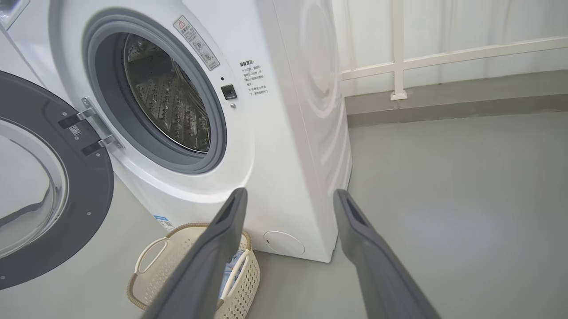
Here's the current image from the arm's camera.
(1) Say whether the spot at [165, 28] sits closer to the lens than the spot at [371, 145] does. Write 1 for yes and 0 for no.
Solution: 1
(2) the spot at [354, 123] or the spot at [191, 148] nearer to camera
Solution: the spot at [191, 148]
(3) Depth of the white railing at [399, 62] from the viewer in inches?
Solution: 37.4 inches
